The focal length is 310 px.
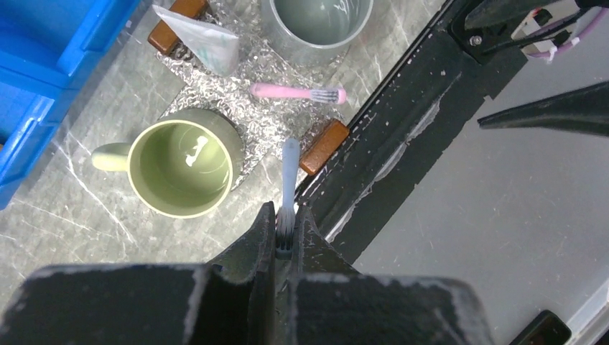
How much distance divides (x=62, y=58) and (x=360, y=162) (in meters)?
0.323

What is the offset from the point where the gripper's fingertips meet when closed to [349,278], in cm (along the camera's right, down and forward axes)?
(1.1, -0.6, -11.6)

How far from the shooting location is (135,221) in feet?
1.212

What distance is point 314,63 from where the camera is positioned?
34.7 cm

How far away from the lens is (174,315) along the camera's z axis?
0.101 feet

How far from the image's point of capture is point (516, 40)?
37.7cm

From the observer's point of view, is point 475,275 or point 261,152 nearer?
point 261,152

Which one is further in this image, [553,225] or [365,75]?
[553,225]

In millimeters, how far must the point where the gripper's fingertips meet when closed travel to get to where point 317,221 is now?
258

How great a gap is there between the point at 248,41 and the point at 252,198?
0.596 feet

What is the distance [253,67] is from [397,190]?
9.26 inches

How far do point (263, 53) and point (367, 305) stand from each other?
0.348 meters

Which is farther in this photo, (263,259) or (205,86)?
(205,86)

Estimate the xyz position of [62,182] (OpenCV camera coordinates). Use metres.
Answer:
(-0.273, 0.010, 0.347)

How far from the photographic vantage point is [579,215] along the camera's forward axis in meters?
0.465

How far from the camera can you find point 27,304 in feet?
0.103

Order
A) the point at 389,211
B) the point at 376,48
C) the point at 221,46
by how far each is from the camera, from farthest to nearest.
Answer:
the point at 389,211 > the point at 376,48 > the point at 221,46

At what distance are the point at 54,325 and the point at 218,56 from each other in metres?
0.229

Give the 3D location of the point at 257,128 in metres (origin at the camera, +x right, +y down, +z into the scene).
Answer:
(-0.054, -0.054, 0.364)

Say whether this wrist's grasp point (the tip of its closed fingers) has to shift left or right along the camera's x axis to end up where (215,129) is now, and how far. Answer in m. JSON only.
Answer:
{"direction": "left", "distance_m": 0.075}

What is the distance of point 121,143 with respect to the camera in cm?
31.7

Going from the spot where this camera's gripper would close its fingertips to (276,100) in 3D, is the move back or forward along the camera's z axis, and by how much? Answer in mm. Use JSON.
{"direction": "forward", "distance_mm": 196}

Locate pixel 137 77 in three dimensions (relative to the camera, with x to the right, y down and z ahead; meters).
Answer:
(-0.181, -0.106, 0.334)

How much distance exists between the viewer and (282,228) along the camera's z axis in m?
0.113

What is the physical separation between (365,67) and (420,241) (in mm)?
245

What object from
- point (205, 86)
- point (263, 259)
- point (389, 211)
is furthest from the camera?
point (389, 211)

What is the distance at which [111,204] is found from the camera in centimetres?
36.1
